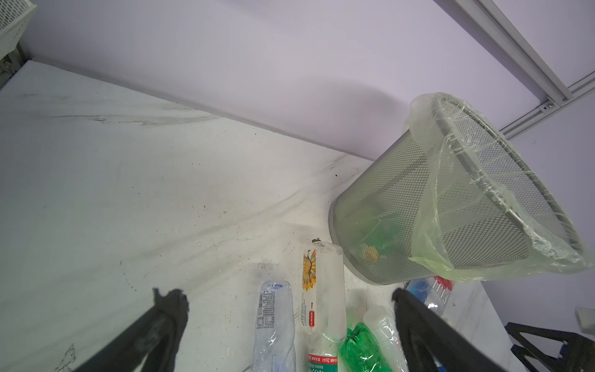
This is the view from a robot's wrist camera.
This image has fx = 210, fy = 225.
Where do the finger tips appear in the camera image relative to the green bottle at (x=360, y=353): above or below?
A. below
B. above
B. above
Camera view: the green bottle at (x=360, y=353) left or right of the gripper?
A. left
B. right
B. right
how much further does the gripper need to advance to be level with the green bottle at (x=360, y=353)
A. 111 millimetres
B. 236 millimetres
A. 111 millimetres
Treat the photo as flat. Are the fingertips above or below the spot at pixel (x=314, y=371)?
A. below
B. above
B. above
